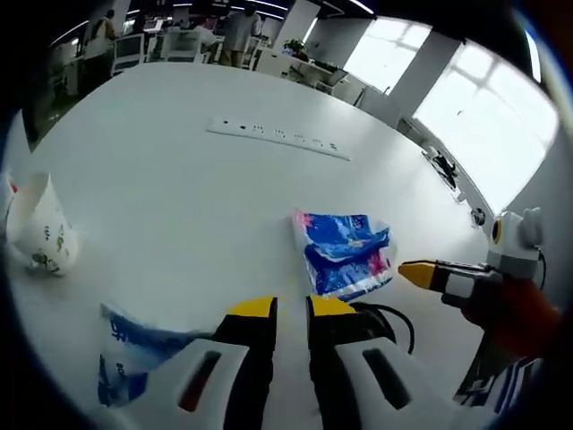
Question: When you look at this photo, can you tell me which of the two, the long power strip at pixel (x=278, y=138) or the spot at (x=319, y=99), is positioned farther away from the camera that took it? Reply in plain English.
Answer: The spot at (x=319, y=99).

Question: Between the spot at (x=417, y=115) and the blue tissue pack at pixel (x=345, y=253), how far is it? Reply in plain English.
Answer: It comes to 2.897 m.

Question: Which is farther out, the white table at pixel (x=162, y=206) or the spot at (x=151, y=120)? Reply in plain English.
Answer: Probably the spot at (x=151, y=120).

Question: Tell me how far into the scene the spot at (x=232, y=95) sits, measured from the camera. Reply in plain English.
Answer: 0.383 m.

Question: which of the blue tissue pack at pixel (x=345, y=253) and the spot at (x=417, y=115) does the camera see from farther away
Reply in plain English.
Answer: That would be the spot at (x=417, y=115).

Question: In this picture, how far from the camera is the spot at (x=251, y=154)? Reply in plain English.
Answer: I'd estimate 0.264 m.

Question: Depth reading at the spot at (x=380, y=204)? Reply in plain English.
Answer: 0.324 m or so.

